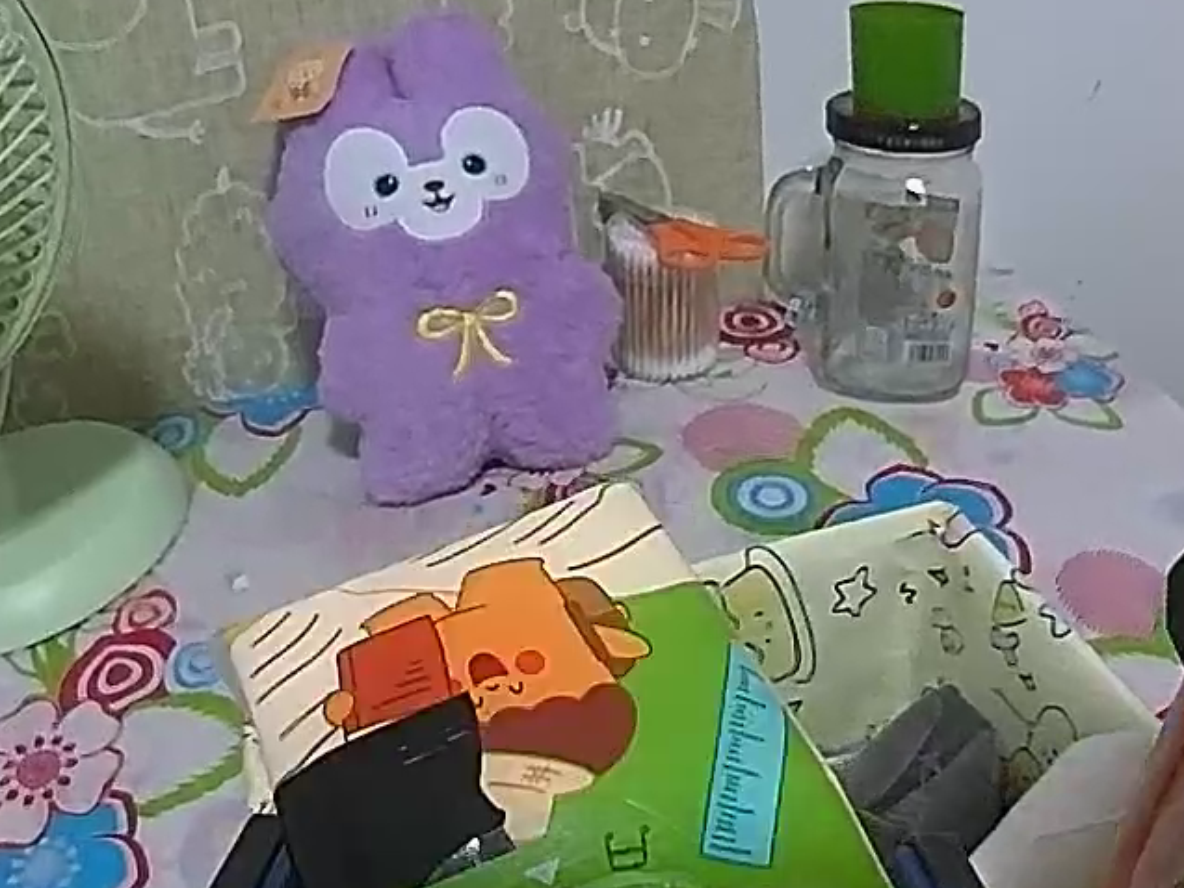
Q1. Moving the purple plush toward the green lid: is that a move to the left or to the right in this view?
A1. Right.

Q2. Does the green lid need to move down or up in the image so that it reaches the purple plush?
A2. Down.

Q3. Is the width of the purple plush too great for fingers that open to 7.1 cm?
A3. Yes.

